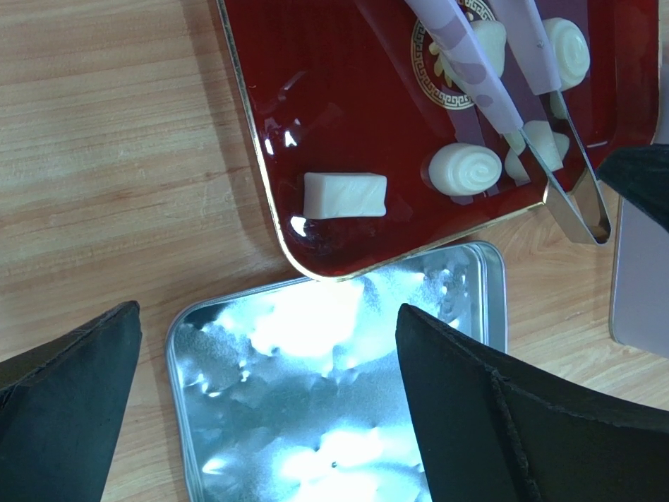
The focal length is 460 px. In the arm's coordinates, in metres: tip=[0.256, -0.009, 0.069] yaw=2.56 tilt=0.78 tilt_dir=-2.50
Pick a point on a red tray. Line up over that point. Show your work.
Red tray: at (353, 108)
Spot straight below the gripper: (224, 279)
Error right in the image ≈ 0.060 m
Error up in the image ≈ 0.078 m
Image right, in the arm's axes = (cos(yaw), sin(yaw)) = (cos(2.56), sin(2.56)) = (-0.836, 0.549)
Image up, in the arm's axes = (-sin(yaw), cos(yaw)) = (-0.549, -0.836)
Move = error right × image right + error up × image up = 0.060 × (-0.836, 0.549) + 0.078 × (-0.549, -0.836) = (-0.093, -0.032) m
Target = tip + move = (0.256, -0.009) + (-0.093, -0.032) = (0.163, -0.041) m
Distance to move = √((-0.093)² + (-0.032)²) = 0.098 m
Already lined up (within 0.02 m)? 0.098 ≥ 0.02, so no
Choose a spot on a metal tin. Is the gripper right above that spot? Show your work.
Metal tin: at (296, 433)
Spot straight below the gripper: (224, 279)
Error right in the image ≈ 0.038 m
Error up in the image ≈ -0.083 m
Image right, in the arm's axes = (cos(yaw), sin(yaw)) = (cos(2.56), sin(2.56)) = (-0.836, 0.549)
Image up, in the arm's axes = (-sin(yaw), cos(yaw)) = (-0.549, -0.836)
Move = error right × image right + error up × image up = 0.038 × (-0.836, 0.549) + (-0.083) × (-0.549, -0.836) = (0.014, 0.090) m
Target = tip + move = (0.256, -0.009) + (0.014, 0.090) = (0.270, 0.081) m
Distance to move = √(0.014² + 0.090²) = 0.091 m
Lined up (within 0.02 m)? 0.091 ≥ 0.02, so no
